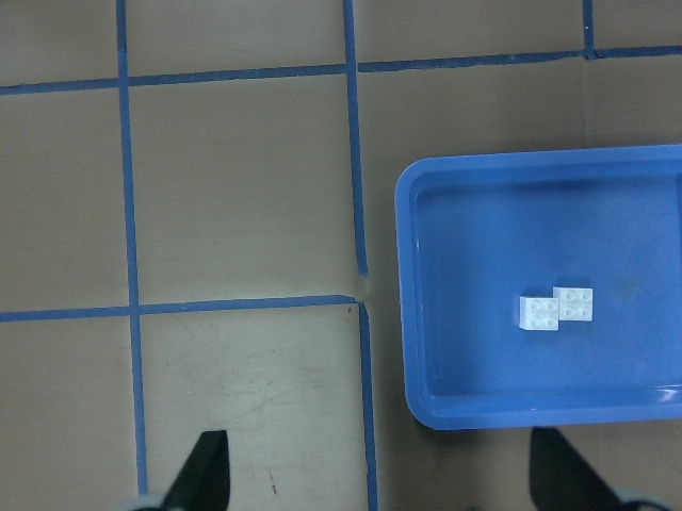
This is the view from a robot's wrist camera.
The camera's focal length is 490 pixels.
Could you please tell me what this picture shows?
A view from above shows a blue tray holding two small white toy bricks on a taped surface, with dark gripper fingers at the bottom edge.
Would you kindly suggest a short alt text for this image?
Two white blocks in a blue tray
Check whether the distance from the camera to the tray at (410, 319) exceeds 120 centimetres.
No.
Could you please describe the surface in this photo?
It is a flat brownish-grey surface marked with a grid of blue tape lines.
